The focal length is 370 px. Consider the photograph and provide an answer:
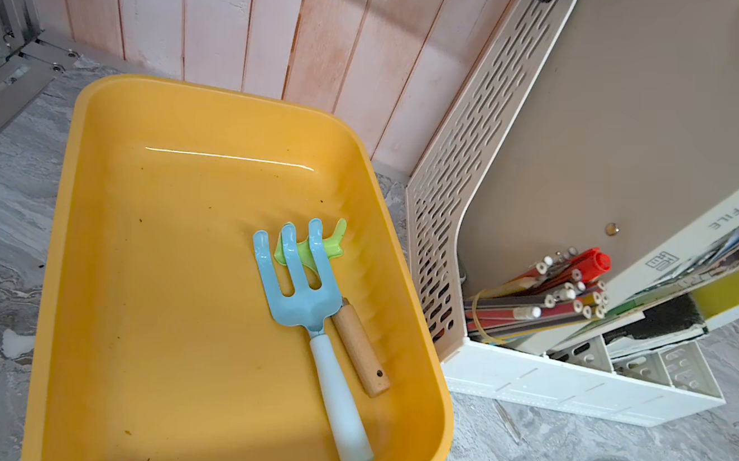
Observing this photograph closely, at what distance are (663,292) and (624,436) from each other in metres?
0.20

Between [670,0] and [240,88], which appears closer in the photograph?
[670,0]

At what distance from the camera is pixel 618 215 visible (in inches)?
9.20

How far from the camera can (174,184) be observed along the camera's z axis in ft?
1.23

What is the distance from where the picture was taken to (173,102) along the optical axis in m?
0.36

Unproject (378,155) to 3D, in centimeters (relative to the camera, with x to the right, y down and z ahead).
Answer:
(1.3, -9.7, 54.8)

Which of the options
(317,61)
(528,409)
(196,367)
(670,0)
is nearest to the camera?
(670,0)

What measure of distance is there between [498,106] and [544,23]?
0.06 m

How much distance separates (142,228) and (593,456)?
48.5 cm

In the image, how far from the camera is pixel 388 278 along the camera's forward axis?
34.0 centimetres

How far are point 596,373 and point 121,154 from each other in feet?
1.53

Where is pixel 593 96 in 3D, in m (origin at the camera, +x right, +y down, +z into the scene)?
(0.152, -0.084, 0.260)

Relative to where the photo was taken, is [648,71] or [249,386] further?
[249,386]

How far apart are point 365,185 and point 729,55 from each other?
27.1cm

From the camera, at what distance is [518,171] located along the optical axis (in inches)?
12.50

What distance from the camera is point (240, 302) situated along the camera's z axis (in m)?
0.33

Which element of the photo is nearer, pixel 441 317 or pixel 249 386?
pixel 249 386

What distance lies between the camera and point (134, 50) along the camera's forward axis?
476mm

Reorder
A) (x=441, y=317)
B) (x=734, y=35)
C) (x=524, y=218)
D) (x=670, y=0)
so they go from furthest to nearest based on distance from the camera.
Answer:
(x=441, y=317) → (x=524, y=218) → (x=670, y=0) → (x=734, y=35)

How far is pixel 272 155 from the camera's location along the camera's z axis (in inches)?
16.73

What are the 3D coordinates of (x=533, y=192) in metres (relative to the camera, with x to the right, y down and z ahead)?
(0.131, -0.027, 0.299)

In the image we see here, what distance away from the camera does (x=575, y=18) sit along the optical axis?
281 mm

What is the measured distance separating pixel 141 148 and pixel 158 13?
0.560 ft
